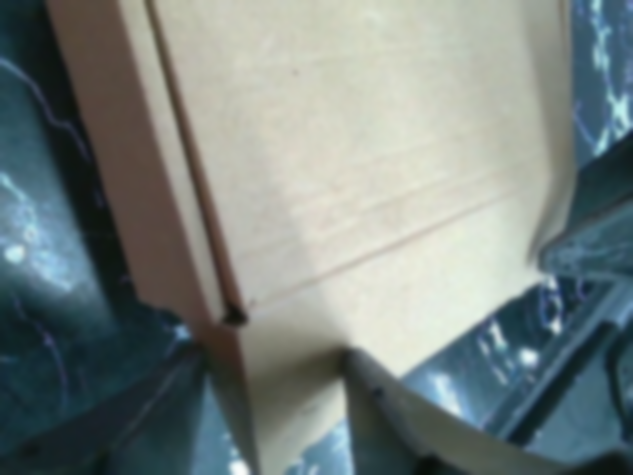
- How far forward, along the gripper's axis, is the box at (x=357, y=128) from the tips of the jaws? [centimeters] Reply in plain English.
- Around 4.0 centimetres to go.
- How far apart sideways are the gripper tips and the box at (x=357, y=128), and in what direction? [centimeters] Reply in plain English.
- 2.2 centimetres to the right, more or less.
